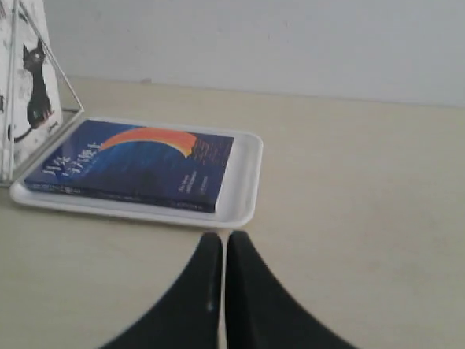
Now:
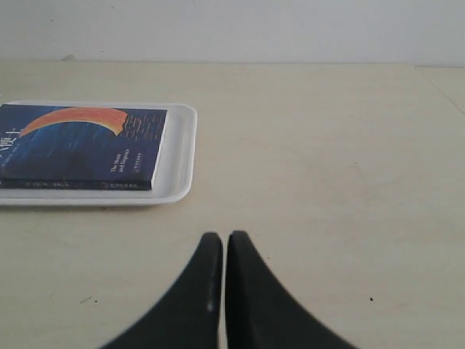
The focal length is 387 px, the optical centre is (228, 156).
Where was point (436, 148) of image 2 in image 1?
out of view
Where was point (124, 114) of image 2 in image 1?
[194, 138]
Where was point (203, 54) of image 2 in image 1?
[272, 86]
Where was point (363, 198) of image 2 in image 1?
[434, 248]
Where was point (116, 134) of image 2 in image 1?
[186, 156]
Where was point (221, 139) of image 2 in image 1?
[285, 170]
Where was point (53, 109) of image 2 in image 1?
[130, 127]
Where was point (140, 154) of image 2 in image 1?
[206, 177]
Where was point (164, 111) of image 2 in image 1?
[231, 138]
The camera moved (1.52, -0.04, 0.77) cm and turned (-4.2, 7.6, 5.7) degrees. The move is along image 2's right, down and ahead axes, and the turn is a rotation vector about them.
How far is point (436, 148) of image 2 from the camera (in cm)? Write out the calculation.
Same point in image 1: out of view, so can't triangulate
Estimated depth ≈ 46.9 cm
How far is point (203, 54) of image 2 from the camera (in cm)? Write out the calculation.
Same point in image 1: (272, 86)
Lens distortion: small
Corrected for the turn = (272, 86) rotated by (4.2, -7.6, -5.7) degrees = (212, 55)
Shift in x = 212 - 203 = 9 px, too small to triangulate
Estimated depth ≈ 65.5 cm
